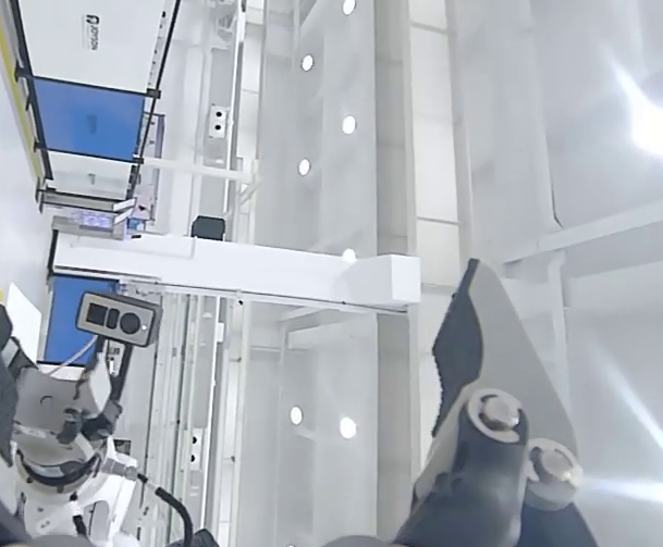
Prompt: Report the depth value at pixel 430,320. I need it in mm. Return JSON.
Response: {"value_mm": 8823}

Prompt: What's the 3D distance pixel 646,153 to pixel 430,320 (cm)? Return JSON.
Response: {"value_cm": 361.5}

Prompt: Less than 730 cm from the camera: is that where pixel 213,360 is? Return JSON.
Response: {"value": false}

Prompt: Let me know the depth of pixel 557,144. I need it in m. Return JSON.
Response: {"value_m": 8.389}

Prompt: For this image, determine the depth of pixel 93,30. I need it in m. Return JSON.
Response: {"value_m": 3.155}

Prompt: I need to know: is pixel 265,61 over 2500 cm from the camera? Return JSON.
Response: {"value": false}

